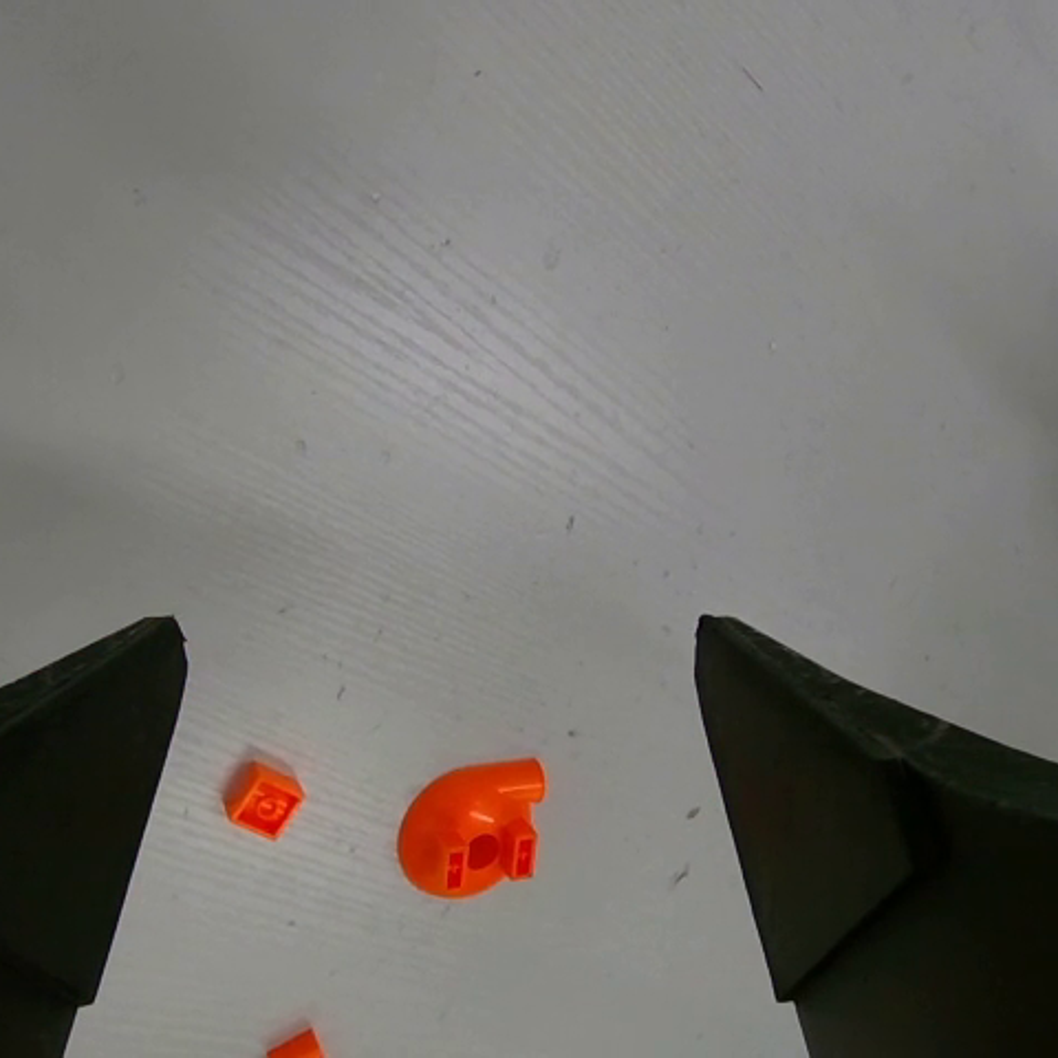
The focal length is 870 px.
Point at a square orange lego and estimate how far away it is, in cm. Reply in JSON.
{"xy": [263, 799], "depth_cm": 24.2}
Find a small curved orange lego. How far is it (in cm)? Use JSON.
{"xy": [468, 836], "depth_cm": 26.7}
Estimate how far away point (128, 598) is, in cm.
22.2
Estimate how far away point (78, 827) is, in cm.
11.1
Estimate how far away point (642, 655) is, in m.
0.297
